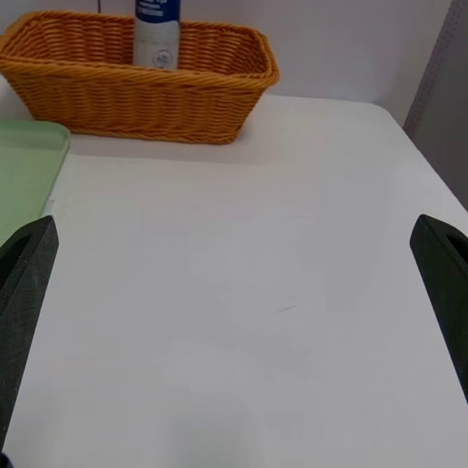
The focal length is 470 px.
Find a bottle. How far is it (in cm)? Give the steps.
Position in the image: (161, 34)
Edges: (135, 27), (179, 29)
Apparent size = √((179 - 135)² + (29 - 27)²) = 44 px
Real size ≈ 4.7 cm
Depth = focal length · real size / apparent size = 470 · 4.7 / 44 = 50.2 cm
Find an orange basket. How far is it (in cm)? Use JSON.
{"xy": [199, 112], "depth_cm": 48.1}
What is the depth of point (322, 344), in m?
0.312
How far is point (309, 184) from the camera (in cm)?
47.1
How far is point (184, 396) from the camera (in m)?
0.274
